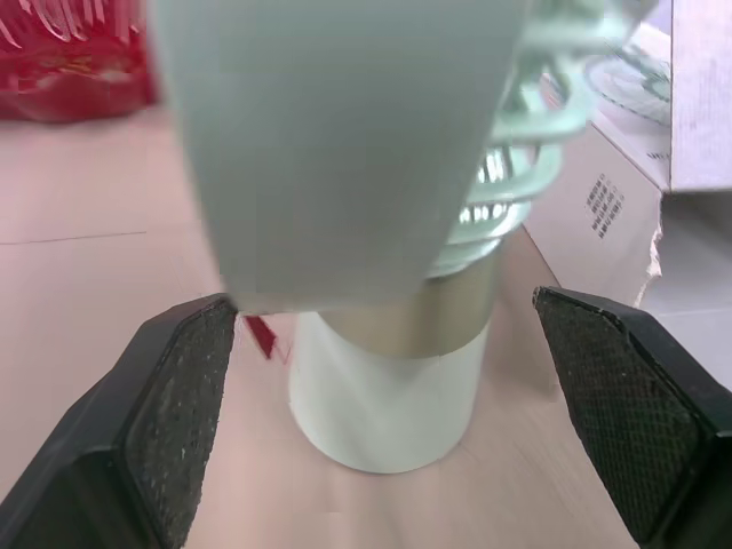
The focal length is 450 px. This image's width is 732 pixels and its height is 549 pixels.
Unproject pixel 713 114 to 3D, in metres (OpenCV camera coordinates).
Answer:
(0.151, -0.069, 0.192)

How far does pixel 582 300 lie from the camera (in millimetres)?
86

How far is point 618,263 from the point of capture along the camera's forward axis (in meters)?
0.208

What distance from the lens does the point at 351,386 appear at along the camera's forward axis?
0.495 ft

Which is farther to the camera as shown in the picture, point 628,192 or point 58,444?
point 628,192

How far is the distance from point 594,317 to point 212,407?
0.233 ft

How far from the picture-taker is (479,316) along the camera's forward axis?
0.467ft

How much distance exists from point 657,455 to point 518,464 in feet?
0.419

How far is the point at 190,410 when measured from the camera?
72 mm

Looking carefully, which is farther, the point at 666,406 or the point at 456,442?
the point at 456,442

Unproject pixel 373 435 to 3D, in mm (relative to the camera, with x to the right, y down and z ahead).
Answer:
(3, 59, 163)

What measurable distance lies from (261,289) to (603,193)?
0.200 meters

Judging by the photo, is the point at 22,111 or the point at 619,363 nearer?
the point at 619,363

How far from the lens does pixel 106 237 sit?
0.837 ft

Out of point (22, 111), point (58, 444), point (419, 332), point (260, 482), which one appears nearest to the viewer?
point (58, 444)

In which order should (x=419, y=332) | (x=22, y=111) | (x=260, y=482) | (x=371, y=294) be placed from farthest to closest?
(x=22, y=111) → (x=260, y=482) → (x=419, y=332) → (x=371, y=294)

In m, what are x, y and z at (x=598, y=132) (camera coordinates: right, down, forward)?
(0.113, -0.069, 0.216)

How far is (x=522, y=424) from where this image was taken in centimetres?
19.2

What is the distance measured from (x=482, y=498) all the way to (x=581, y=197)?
158 millimetres

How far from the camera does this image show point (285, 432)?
181mm

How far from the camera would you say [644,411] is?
0.066 m

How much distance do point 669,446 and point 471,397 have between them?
0.384 ft
